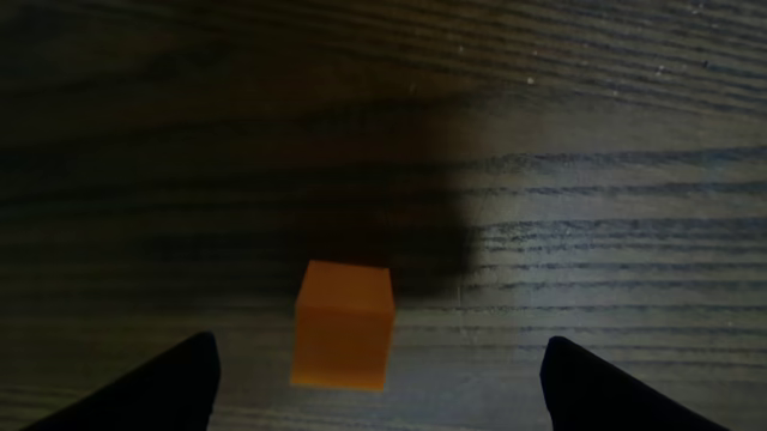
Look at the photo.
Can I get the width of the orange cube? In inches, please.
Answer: Somewhere near 1.0 inches.
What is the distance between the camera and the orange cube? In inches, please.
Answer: Somewhere near 3.9 inches.
